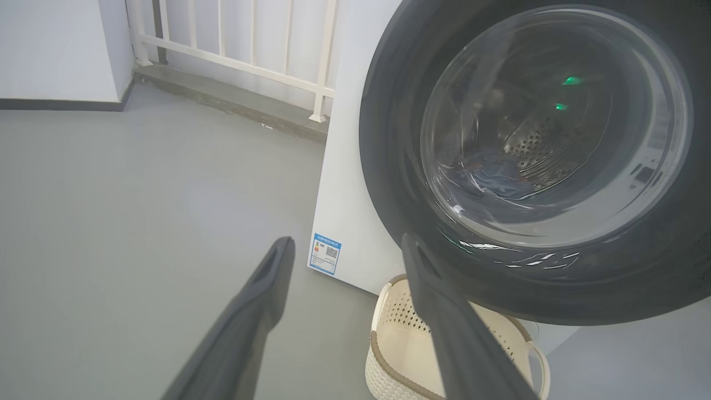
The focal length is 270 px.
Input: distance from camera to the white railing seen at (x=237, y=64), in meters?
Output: 1.187 meters
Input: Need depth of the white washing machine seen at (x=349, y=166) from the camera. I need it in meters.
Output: 0.494 meters
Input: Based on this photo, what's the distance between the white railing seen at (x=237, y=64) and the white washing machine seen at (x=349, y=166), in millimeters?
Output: 1018 millimeters
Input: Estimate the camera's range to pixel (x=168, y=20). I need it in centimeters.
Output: 120.1 centimeters
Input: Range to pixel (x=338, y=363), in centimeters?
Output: 50.3 centimeters
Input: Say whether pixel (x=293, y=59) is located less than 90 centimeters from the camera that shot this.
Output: No
